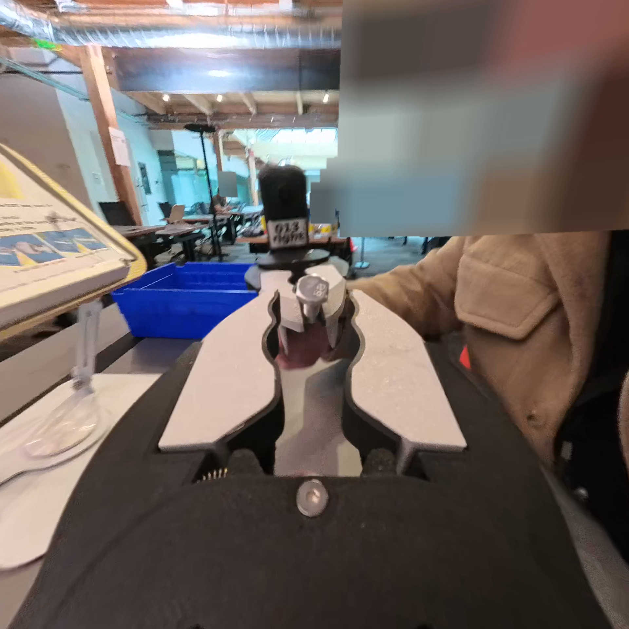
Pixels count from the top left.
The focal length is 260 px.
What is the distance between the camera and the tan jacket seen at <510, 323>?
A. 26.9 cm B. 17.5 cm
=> A
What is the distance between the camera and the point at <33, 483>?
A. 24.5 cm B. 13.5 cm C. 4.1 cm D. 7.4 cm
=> A
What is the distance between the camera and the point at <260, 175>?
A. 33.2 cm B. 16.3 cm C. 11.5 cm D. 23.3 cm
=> D
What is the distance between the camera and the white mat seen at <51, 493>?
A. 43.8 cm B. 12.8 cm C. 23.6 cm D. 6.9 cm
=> C
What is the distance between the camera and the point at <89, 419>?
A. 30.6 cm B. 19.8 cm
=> A
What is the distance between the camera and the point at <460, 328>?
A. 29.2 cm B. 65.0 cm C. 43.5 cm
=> C
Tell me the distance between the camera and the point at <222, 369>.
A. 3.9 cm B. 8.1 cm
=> B
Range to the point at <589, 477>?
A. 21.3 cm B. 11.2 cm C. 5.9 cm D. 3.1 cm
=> A
